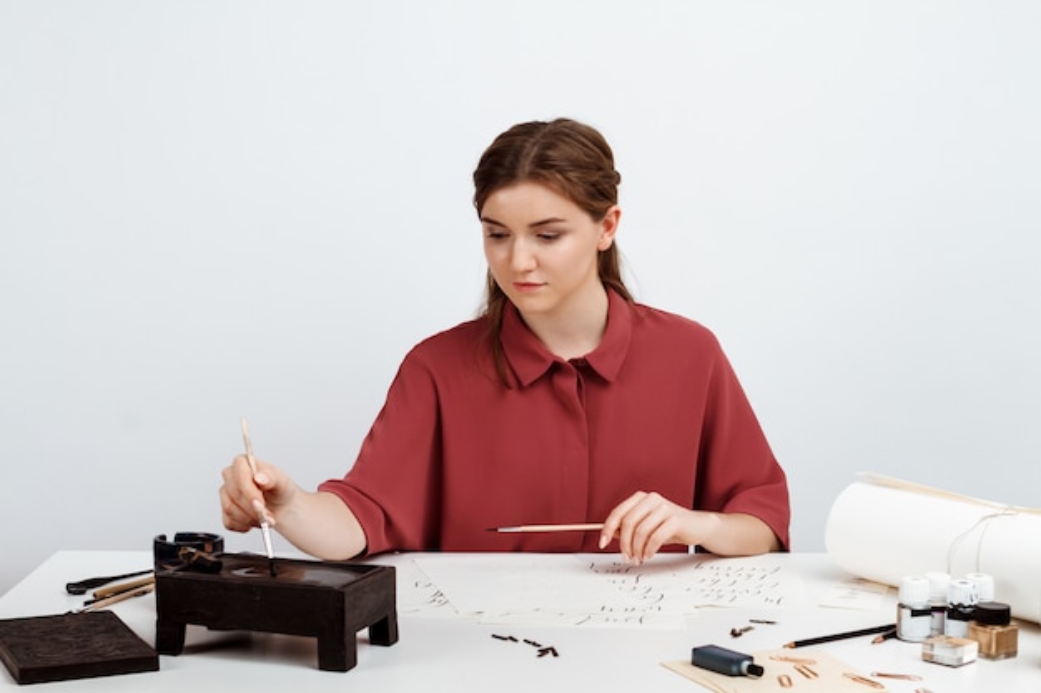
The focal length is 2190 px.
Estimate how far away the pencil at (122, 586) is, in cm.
242.7
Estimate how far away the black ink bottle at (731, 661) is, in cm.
212.5
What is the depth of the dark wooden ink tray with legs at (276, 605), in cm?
218.4
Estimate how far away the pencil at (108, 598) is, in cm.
239.9
